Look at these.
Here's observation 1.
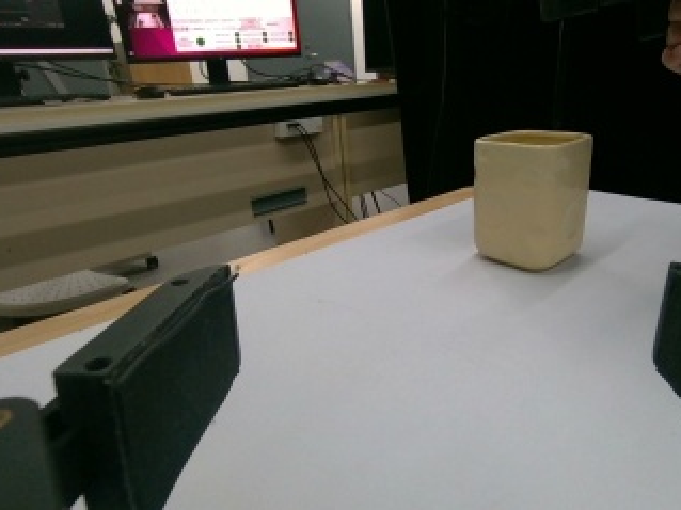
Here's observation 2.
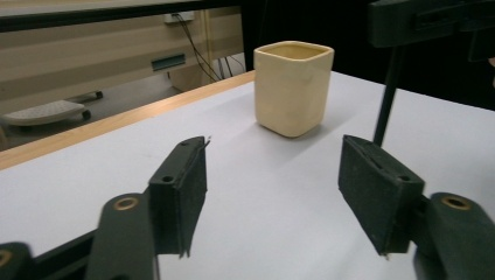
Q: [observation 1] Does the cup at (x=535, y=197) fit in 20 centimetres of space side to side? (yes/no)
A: Yes.
